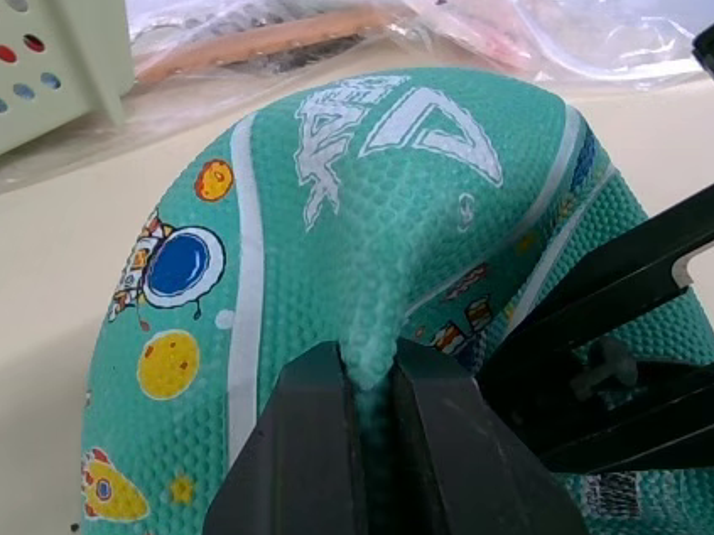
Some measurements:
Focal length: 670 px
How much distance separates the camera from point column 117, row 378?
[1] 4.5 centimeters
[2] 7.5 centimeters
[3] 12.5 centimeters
3
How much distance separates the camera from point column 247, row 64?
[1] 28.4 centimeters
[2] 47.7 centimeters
2
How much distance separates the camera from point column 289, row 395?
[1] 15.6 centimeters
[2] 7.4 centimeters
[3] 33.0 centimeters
2
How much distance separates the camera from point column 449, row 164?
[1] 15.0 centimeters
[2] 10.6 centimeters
2
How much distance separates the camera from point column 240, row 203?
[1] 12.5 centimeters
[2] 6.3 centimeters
1
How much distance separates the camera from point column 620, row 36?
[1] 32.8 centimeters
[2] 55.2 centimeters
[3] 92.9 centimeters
2
